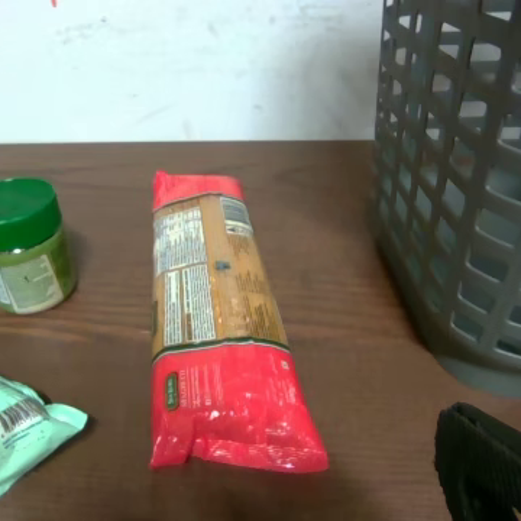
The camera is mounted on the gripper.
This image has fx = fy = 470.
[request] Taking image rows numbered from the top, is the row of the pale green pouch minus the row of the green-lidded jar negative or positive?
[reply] positive
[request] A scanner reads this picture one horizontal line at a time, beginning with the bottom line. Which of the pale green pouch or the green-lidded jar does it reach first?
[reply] the pale green pouch
